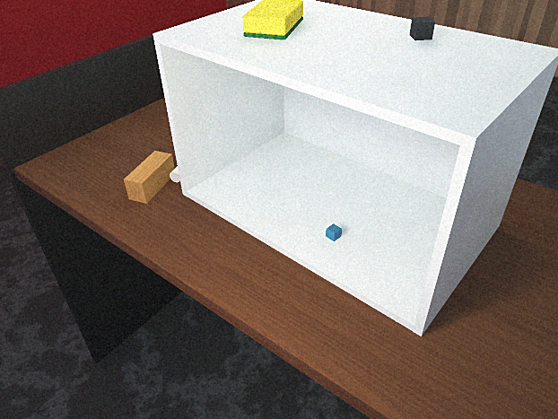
What depth does the camera see the surface at (183, 196) at? Report lengths in cm. No need to be exact.

Roughly 88 cm

Assess if the cube at (422, 28) is at a larger distance from the camera than the surface at (249, 163). Reply YES or NO.

NO

nearer the camera? the block at (334, 232) or the sponge at (273, 19)

The sponge

